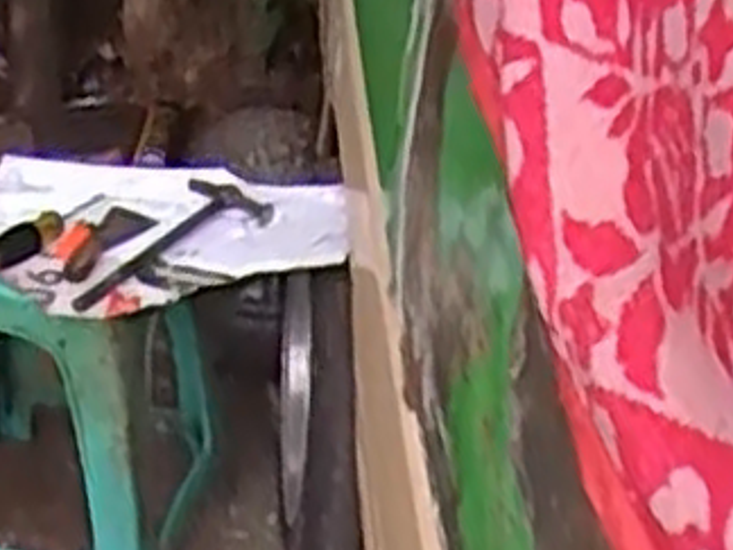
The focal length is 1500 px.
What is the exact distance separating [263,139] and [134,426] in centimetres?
95.1

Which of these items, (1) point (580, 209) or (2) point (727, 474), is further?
(1) point (580, 209)

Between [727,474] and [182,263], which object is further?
[182,263]

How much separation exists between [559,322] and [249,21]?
6.231 feet

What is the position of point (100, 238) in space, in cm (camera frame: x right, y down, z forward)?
(-27.3, -3.7, 153.4)

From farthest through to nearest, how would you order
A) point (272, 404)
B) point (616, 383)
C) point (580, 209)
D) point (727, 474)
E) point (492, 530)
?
point (272, 404) > point (492, 530) > point (580, 209) > point (616, 383) > point (727, 474)

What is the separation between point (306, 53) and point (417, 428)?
154.6cm

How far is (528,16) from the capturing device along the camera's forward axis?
0.79m

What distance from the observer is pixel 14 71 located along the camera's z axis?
2589mm

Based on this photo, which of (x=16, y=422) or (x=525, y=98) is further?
(x=16, y=422)

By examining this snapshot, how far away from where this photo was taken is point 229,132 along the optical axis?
2.45 metres

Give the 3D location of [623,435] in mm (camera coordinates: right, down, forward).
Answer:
(103, 64, 602)

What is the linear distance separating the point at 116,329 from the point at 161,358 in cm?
45.7

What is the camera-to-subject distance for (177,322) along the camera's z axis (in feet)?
5.71

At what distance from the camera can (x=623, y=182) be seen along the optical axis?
67.7 centimetres

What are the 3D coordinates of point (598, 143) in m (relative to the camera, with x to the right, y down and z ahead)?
(0.108, -0.061, 0.699)

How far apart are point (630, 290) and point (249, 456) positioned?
1326mm

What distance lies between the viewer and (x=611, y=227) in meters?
0.68

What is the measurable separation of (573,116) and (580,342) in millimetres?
123

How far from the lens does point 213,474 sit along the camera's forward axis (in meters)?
1.87

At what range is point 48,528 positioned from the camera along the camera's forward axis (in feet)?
5.74

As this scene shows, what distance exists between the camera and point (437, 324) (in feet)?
3.36

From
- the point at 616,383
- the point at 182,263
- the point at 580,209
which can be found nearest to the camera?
the point at 616,383
